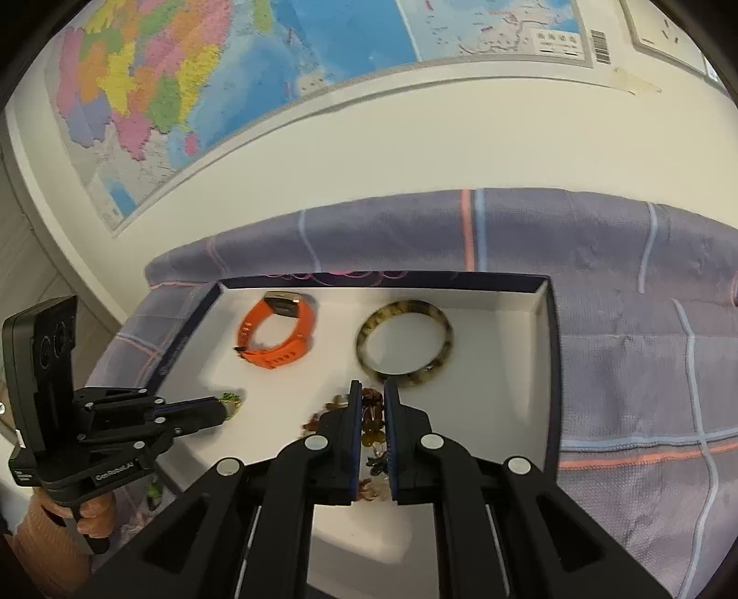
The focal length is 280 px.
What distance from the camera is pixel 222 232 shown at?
0.344m

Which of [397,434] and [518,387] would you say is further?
[518,387]

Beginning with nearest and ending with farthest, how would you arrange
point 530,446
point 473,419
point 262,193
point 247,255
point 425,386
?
1. point 530,446
2. point 473,419
3. point 425,386
4. point 262,193
5. point 247,255

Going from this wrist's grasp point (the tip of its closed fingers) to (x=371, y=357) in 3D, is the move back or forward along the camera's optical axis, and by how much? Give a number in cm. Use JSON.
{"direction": "forward", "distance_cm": 4.9}

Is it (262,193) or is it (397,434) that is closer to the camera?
(397,434)

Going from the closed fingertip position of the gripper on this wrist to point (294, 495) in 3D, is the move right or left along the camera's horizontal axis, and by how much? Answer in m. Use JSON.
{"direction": "left", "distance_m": 0.019}

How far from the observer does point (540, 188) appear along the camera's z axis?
182 millimetres

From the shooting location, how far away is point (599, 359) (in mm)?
123

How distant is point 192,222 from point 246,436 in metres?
0.354

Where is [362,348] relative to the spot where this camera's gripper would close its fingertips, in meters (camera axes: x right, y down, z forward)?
(-0.006, -0.018, 0.052)

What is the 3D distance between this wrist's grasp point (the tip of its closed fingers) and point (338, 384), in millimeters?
51

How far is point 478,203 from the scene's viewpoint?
7.88 inches

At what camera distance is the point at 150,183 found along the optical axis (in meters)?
0.314

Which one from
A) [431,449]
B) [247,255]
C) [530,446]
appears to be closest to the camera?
[431,449]

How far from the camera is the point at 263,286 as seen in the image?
246 millimetres

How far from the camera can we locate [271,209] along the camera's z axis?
0.976 feet

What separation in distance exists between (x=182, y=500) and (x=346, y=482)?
0.046 meters

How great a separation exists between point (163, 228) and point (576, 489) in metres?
0.613

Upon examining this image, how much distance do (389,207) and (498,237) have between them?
98 mm

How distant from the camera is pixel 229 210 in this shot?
0.318 metres

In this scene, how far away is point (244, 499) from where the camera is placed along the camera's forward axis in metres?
0.061

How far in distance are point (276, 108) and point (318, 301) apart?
18.9 centimetres

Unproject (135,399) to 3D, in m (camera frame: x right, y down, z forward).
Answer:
(-0.170, 0.058, 0.146)

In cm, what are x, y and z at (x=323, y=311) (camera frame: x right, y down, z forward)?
(-3.7, -0.6, 21.8)

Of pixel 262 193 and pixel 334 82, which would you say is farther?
pixel 262 193

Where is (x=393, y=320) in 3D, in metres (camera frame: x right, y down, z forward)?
(0.016, 0.001, 0.194)

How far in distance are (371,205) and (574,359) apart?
0.674ft
